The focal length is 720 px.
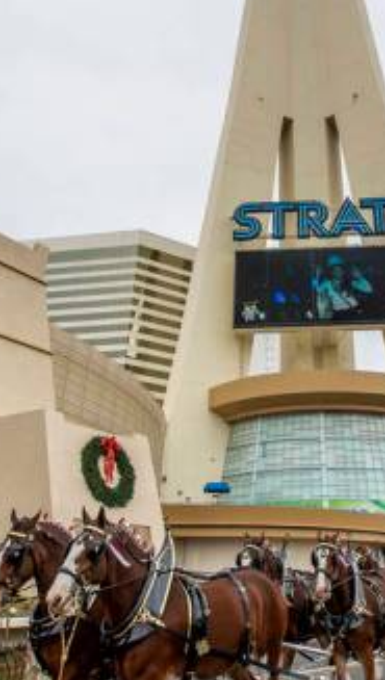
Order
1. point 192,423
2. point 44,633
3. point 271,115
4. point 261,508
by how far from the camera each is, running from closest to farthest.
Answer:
1. point 44,633
2. point 261,508
3. point 192,423
4. point 271,115

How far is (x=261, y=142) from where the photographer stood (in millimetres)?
52201

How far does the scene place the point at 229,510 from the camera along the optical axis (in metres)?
34.9

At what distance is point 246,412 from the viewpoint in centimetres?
4408

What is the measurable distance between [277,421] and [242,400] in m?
2.46

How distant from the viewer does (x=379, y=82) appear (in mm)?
50715

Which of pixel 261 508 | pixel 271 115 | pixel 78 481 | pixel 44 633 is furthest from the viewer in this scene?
pixel 271 115

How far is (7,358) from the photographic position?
68.5 ft

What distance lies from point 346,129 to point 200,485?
27569mm

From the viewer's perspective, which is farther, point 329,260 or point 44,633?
point 329,260

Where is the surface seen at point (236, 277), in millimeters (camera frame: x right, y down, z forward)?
(2916, -4180, 47259)

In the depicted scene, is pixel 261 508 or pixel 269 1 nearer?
pixel 261 508

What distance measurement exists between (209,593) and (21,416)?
39.2 ft

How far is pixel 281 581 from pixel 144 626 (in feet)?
13.5

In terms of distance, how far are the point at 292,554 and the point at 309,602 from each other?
89.2 feet

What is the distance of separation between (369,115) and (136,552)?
49.7 metres

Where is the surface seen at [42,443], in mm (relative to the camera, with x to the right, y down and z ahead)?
(-3410, 2321, 17372)

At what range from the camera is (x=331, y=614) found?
875 cm

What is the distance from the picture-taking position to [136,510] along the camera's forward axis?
20212mm

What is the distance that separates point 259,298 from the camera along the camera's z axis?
4604 centimetres

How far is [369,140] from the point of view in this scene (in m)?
50.2

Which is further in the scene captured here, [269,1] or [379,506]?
[269,1]

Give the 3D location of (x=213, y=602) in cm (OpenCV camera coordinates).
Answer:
(20, 229, 674)
